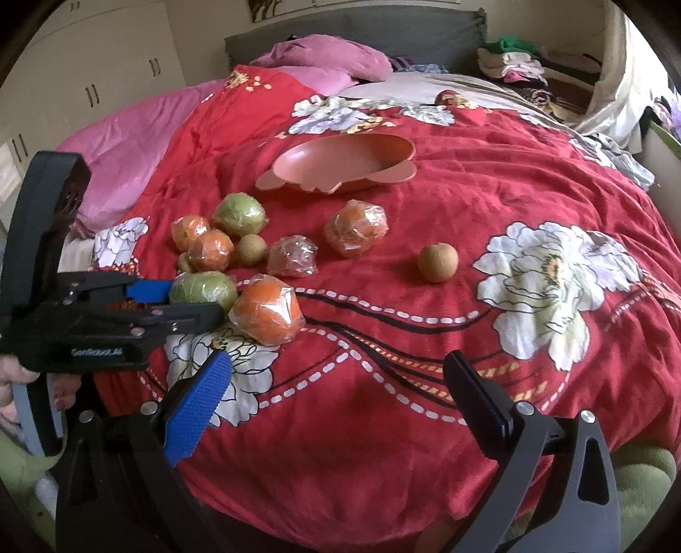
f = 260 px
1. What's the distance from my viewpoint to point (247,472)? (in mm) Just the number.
114
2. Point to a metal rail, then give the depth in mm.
No metal rail in this image
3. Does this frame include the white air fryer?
No
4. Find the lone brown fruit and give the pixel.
(437,262)
